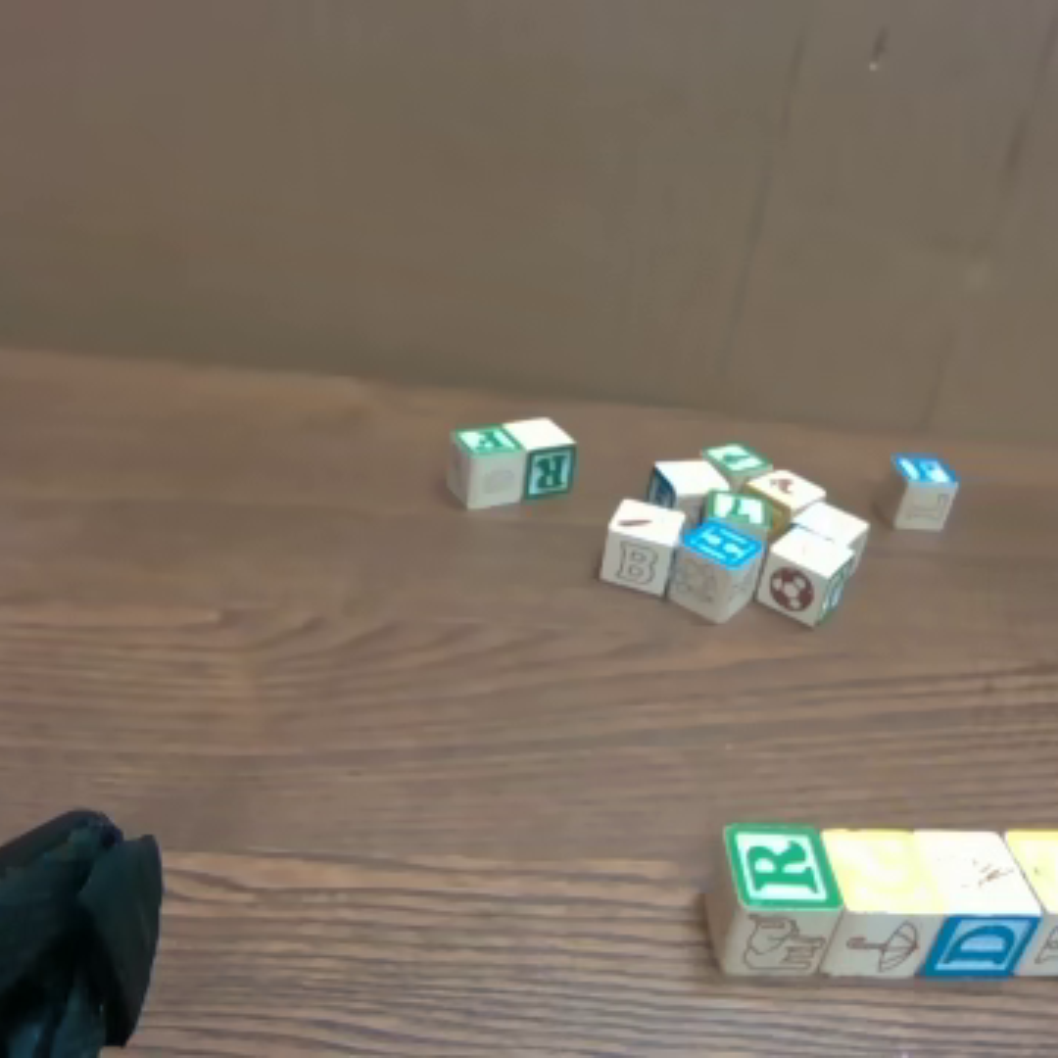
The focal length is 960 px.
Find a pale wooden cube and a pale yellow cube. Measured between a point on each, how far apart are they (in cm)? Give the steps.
Pale wooden cube: at (771, 906), depth: about 26.1 cm
Pale yellow cube: at (883, 938), depth: about 27.0 cm
Difference across the image: about 3.6 cm
Depth difference = 27.0 - 26.1 = 0.9 cm
Straight-line distance = sqrt(difference across the image^2 + depth difference^2) = sqrt(3.6^2 + 0.9^2) = 3.7 cm
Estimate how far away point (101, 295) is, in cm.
57.2
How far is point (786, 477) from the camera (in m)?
0.487
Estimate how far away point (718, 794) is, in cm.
33.7
